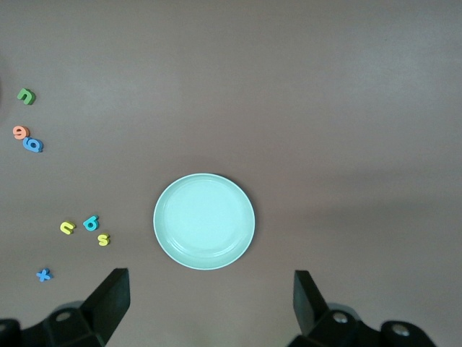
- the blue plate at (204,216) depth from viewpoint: 22.2 in
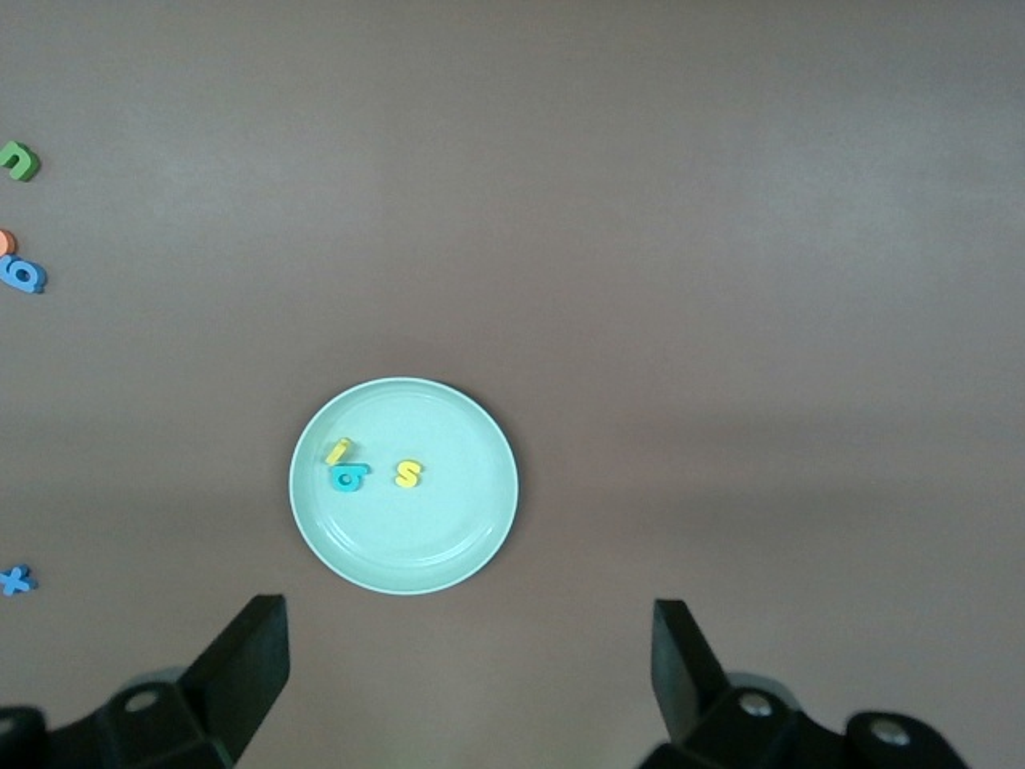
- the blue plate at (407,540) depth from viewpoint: 22.4 in
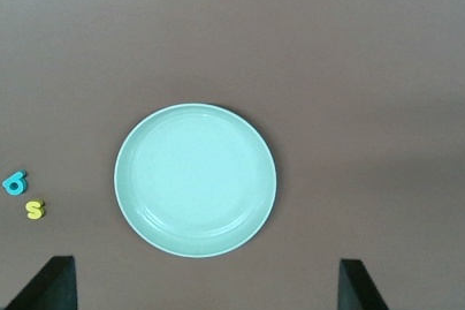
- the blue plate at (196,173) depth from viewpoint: 22.2 in
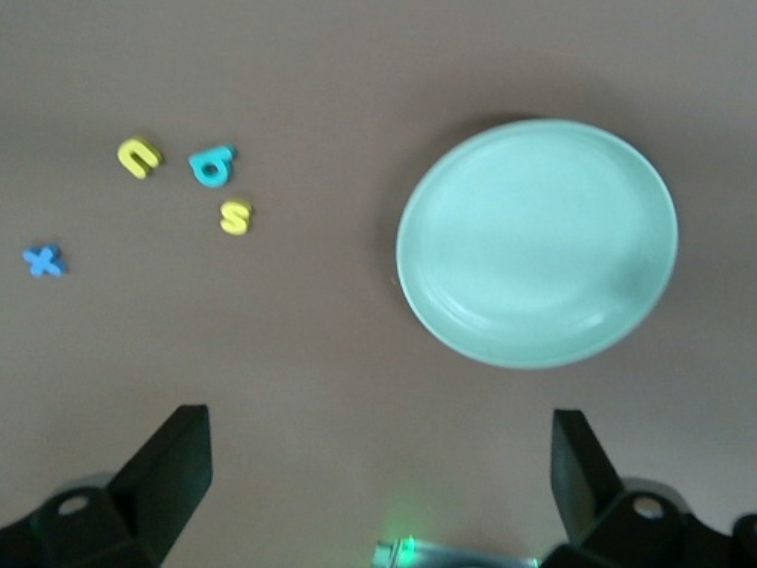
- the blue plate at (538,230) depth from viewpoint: 16.8 in
